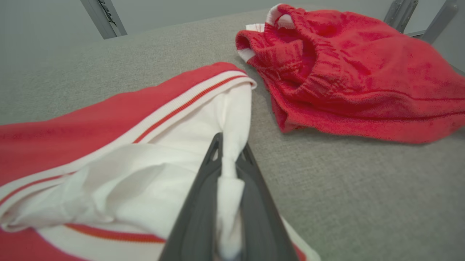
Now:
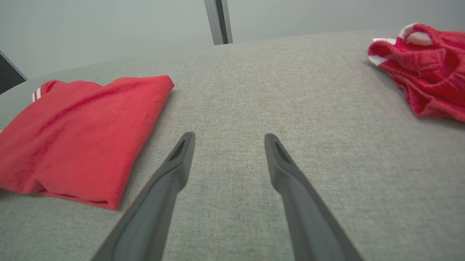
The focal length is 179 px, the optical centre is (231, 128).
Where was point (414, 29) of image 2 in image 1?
[279, 11]
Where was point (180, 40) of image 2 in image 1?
[54, 37]
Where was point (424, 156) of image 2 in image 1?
[285, 196]
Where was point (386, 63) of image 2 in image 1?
[253, 60]
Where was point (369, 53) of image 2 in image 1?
[237, 46]
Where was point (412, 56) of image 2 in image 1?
[267, 53]
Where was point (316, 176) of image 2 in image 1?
out of view
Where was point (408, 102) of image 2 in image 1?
[273, 112]
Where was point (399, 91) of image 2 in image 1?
[267, 96]
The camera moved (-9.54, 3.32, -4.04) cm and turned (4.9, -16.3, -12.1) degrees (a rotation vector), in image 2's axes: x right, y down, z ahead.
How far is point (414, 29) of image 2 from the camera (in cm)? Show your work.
Same point in image 1: (279, 11)
Lens distortion: too large to triangulate
Depth ≈ 18.4 cm
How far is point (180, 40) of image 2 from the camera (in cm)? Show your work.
Same point in image 1: (54, 37)
Lens distortion: too large to triangulate
Depth ≈ 65.5 cm
